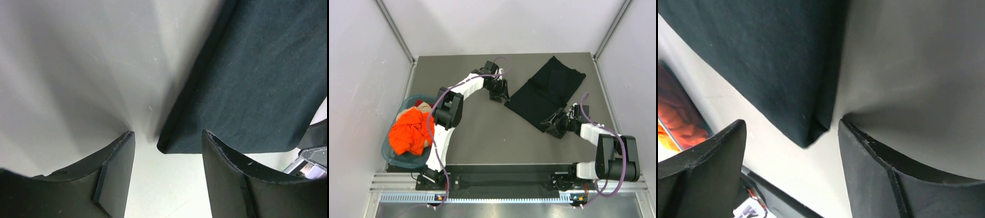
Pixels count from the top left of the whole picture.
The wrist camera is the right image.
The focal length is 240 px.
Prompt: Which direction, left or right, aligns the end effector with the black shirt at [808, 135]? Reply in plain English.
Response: In the photo, the black shirt at [808, 135] is found to the right of the gripper.

